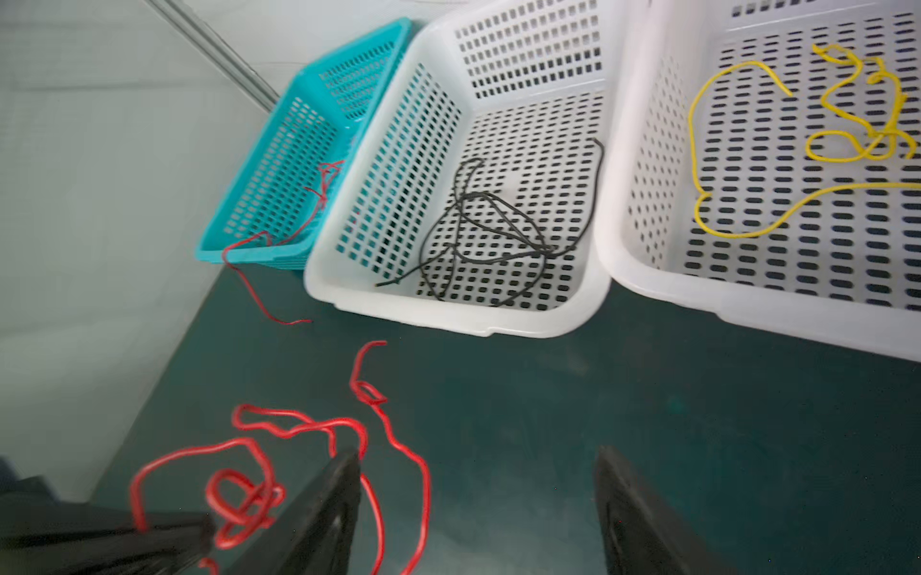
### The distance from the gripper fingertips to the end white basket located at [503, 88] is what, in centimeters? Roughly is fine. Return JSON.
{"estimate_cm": 43}

